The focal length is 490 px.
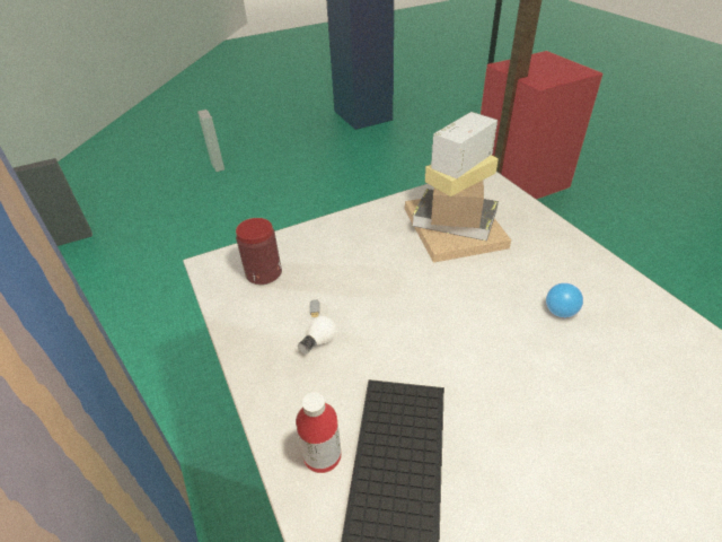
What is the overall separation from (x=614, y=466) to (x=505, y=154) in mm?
2008

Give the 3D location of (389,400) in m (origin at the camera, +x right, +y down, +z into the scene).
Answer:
(0.047, 0.213, 0.814)

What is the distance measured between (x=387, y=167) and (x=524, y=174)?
814 millimetres

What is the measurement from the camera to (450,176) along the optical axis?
40.35 inches

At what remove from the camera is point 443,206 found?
3.488ft

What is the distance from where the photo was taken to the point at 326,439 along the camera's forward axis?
0.685 metres

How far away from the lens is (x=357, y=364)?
0.892m

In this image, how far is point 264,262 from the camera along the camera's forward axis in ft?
3.324

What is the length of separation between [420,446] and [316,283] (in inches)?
16.89

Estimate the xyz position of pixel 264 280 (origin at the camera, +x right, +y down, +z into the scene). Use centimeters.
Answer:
(-20.4, 2.0, 104.3)

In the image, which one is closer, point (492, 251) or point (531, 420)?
point (531, 420)

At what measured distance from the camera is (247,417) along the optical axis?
818 mm

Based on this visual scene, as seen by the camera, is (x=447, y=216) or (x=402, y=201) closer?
(x=447, y=216)

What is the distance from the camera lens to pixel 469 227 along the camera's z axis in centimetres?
109.7

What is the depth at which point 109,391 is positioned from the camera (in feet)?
3.275

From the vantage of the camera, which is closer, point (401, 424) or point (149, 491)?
point (401, 424)

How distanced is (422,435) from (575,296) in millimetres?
398
